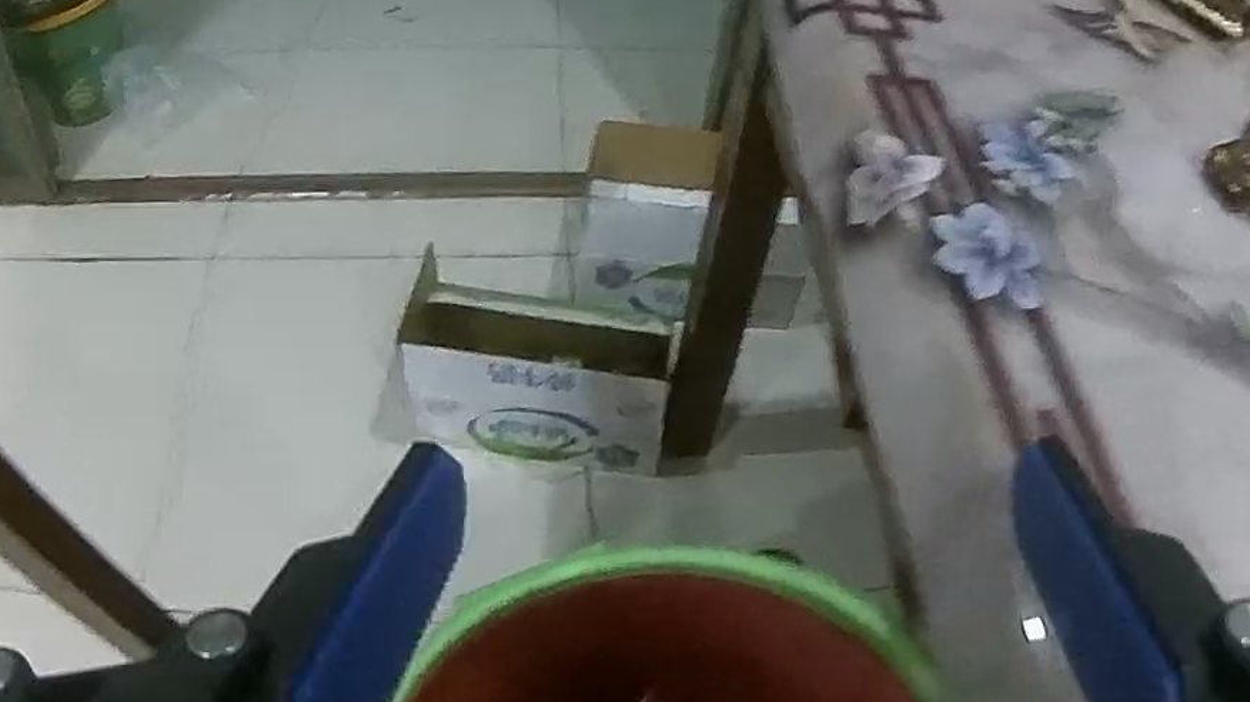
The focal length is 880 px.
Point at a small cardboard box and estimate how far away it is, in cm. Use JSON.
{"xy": [507, 373], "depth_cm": 98.3}
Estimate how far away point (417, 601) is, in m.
0.095
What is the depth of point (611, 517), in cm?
104.5
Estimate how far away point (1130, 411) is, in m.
0.349
